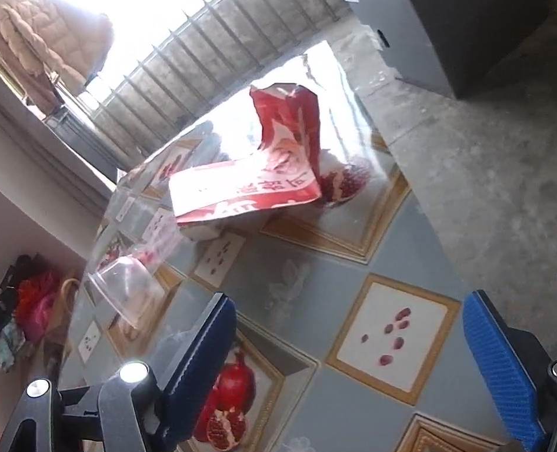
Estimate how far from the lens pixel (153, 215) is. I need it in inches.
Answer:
21.8 in.
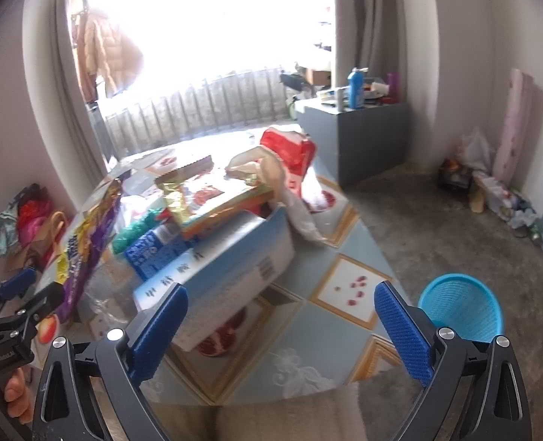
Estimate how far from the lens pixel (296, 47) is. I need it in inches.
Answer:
70.4 in.
